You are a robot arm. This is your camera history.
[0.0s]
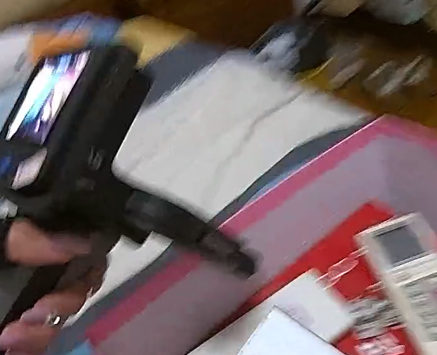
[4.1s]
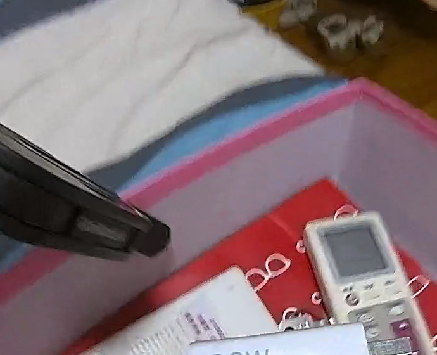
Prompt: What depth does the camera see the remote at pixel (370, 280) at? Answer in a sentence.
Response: The z-distance from the camera to the remote at pixel (370, 280) is 26.1cm.

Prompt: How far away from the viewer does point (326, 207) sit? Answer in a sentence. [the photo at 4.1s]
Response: In camera coordinates, point (326, 207) has a depth of 30.7cm.

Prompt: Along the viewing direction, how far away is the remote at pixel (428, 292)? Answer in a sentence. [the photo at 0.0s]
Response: The depth of the remote at pixel (428, 292) is 30.4cm.

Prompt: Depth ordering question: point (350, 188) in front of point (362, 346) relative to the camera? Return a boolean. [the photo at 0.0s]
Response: false

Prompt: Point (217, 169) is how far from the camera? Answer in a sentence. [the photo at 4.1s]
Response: Point (217, 169) sits 25.1cm from the camera.

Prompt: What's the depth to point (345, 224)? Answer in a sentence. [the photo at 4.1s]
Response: Seen from the camera, point (345, 224) lies at a depth of 28.5cm.

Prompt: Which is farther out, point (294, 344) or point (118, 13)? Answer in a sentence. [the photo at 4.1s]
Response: Comparing point (118, 13) and point (294, 344), the more distant object is point (118, 13).

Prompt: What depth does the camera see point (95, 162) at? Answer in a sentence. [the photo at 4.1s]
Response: Point (95, 162) appears at a camera distance of 38.4cm.

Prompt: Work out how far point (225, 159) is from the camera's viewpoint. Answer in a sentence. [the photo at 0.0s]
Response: From the lens, point (225, 159) is about 55.6cm away.

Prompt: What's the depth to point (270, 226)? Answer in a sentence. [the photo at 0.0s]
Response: The image puts point (270, 226) at a depth of 34.1cm.

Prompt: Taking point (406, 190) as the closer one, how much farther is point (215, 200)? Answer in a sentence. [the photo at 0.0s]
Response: Measured from the camera, point (215, 200) sits behind point (406, 190) by 12.6cm.

